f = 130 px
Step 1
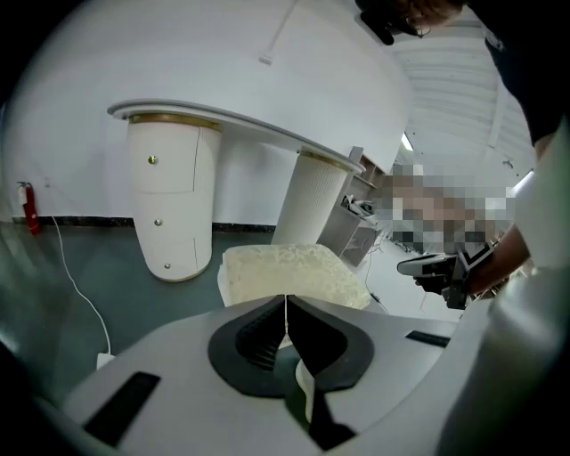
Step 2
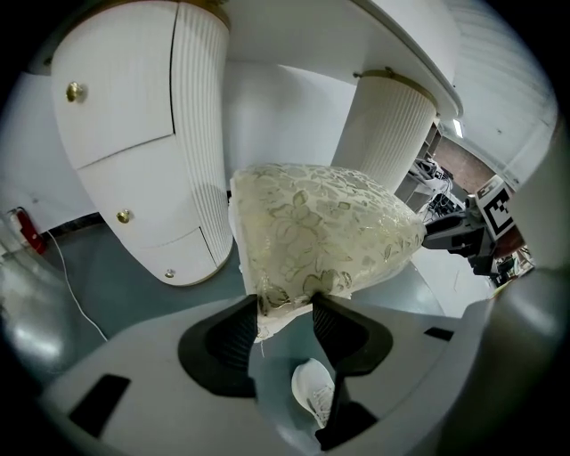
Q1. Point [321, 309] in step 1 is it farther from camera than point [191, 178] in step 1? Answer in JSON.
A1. {"value": false}

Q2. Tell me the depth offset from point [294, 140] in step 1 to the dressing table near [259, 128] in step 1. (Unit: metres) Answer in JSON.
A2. {"value_m": -0.060}

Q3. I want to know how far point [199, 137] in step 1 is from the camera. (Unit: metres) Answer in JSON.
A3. {"value_m": 0.344}

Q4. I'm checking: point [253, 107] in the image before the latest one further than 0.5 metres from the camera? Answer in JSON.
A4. {"value": true}

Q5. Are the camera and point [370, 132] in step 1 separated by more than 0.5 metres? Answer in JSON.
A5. {"value": true}

